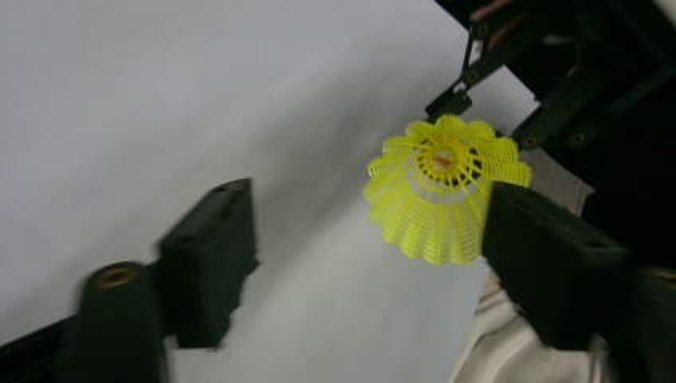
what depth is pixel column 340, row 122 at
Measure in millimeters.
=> About 303 millimeters from the camera.
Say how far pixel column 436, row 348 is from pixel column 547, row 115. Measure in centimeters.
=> Roughly 18.1 centimeters in a straight line.
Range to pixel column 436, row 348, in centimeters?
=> It's 25.8 centimeters away.
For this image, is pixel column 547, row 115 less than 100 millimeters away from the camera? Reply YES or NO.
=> NO.
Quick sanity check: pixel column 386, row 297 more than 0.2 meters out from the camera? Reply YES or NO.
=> YES.
